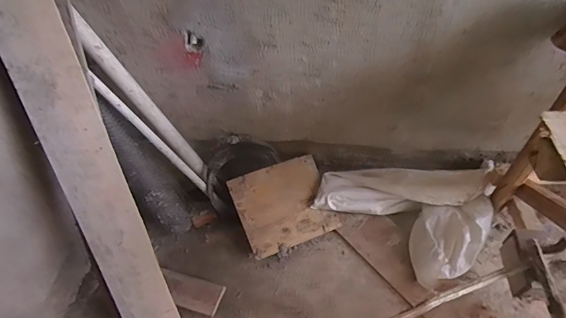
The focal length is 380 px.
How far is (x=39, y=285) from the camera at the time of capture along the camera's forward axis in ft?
4.042

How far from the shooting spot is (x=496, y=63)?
114.4 cm

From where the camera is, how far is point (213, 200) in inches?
61.63

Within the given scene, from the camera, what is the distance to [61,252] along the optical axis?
4.362ft

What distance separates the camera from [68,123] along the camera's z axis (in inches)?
40.97

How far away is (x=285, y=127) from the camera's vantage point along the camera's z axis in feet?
4.885

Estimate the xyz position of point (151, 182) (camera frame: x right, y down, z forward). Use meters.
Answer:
(-0.493, 0.086, 1.432)

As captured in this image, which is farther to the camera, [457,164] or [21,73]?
[457,164]

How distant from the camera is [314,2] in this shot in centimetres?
105.1

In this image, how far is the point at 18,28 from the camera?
3.022ft

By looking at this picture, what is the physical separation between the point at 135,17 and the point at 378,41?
2.412 ft

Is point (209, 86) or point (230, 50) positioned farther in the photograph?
point (209, 86)

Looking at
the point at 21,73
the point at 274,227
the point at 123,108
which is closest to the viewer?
the point at 21,73

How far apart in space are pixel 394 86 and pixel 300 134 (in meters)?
0.422

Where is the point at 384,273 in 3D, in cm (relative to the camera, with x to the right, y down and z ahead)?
(38.3, 43.2, 142.3)

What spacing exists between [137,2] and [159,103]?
41.4 cm

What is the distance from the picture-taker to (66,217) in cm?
131.3

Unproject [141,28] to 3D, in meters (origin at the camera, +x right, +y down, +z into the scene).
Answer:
(-0.432, -0.399, 1.157)

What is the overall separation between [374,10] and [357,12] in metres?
0.047

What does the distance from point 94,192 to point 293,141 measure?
0.761m

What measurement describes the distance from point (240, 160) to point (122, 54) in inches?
23.14

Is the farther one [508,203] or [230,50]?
[508,203]

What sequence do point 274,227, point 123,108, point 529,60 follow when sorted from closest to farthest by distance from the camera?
point 529,60, point 123,108, point 274,227
